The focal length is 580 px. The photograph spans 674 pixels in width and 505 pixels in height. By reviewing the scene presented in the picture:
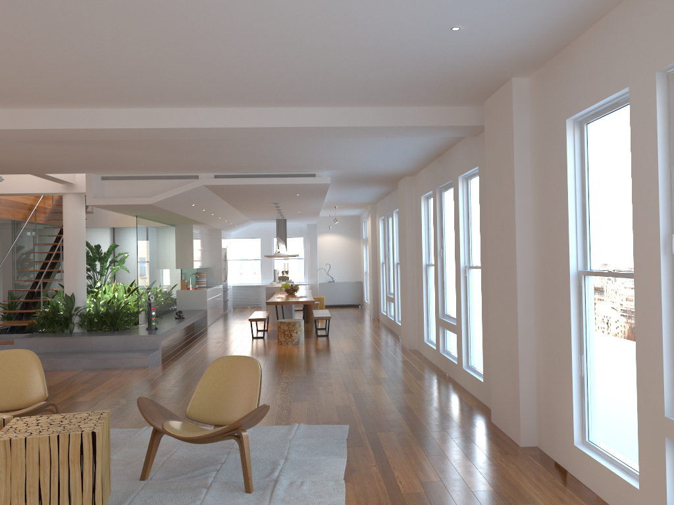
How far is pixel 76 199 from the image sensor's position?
926cm

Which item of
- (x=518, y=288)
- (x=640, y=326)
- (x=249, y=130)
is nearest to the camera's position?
(x=640, y=326)

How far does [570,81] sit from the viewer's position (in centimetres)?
375

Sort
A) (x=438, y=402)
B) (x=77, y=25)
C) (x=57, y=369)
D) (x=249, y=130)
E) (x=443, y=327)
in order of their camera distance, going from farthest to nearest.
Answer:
(x=57, y=369)
(x=443, y=327)
(x=438, y=402)
(x=249, y=130)
(x=77, y=25)

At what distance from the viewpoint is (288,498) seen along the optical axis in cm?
353

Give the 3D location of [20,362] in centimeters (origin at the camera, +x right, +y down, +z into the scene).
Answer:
(-266, 93, 490)

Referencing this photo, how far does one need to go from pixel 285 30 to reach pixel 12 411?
12.2ft

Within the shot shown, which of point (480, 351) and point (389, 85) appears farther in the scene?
point (480, 351)

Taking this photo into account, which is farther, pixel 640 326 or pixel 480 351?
pixel 480 351

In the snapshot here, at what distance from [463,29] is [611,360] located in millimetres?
2151

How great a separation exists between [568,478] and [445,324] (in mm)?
3507

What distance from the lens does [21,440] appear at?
315 centimetres

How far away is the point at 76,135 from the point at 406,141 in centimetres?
330

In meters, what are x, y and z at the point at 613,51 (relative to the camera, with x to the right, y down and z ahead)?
(1.53, -1.11, 3.22)

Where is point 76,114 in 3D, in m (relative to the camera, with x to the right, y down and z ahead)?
(-2.26, -1.20, 5.06)

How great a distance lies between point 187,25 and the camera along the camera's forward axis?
3.33 m

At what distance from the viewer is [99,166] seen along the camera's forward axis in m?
7.58

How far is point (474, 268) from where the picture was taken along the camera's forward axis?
20.2ft

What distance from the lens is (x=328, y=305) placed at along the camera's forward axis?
17692 millimetres

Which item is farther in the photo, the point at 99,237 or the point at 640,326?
the point at 99,237

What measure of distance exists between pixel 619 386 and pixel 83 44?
379 cm

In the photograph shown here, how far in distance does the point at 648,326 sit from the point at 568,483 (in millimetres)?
1320

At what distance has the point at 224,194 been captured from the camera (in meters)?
9.54
